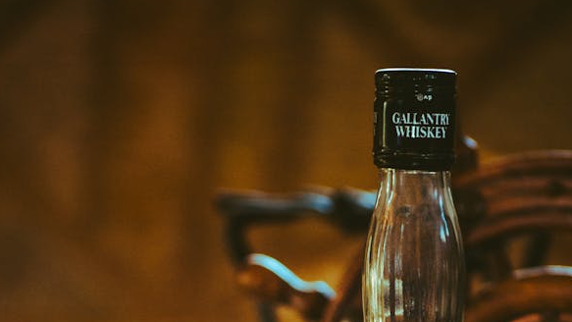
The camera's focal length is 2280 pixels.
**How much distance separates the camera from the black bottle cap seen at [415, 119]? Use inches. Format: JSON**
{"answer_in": 32.7}

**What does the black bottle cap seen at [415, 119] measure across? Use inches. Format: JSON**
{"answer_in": 1.2}

